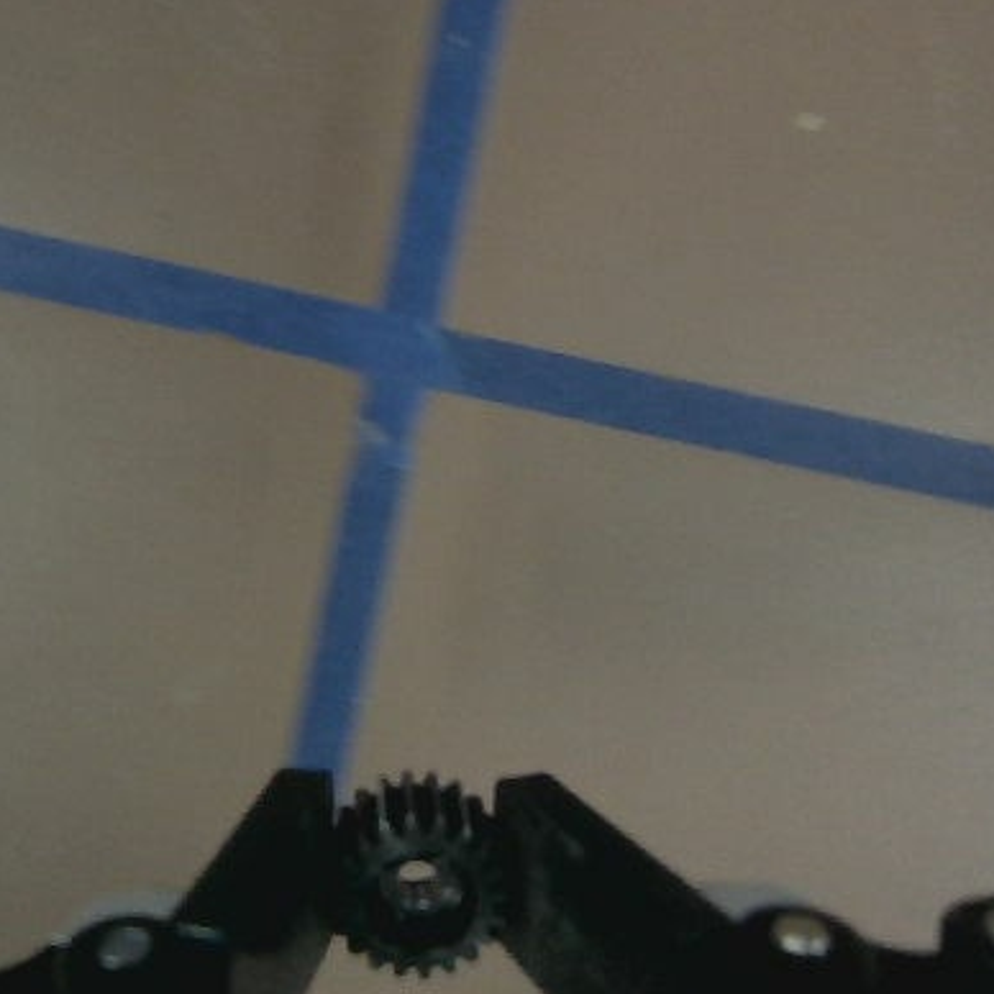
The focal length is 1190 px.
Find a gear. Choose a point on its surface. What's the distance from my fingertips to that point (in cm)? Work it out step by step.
Where the fingertips would meet: pixel (410, 828), depth ≈ 16.0 cm
Gear: pixel (423, 892), depth ≈ 12.7 cm
Ahead = object depth - fingertip depth = 12.7 - 16.0 = -3.3 cm
Right of the fingertips ≈ -0.1 cm
Down from the fingertips ≈ -0.5 cm
Total distance = sqrt(ahead^2 + right^2 + down^2) = sqrt((-3.3)^2 + (-0.1)^2 + (-0.5)^2) = 3.3 cm
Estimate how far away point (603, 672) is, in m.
0.199
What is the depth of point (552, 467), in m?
0.192
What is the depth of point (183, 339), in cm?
18.8
